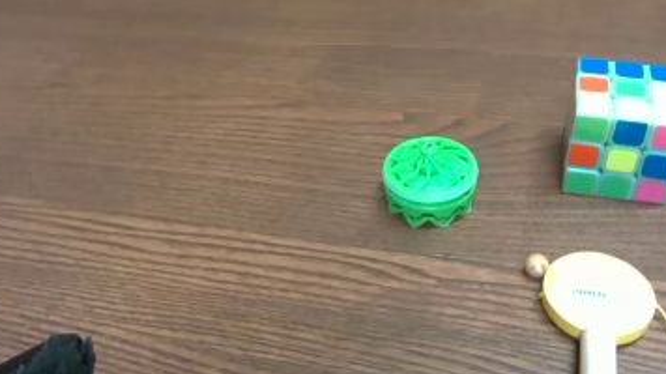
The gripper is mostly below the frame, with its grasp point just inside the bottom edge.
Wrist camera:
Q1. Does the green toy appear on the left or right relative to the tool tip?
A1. Right

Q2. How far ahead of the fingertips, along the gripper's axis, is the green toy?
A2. 0.223 m

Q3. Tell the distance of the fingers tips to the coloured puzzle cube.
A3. 0.246 m

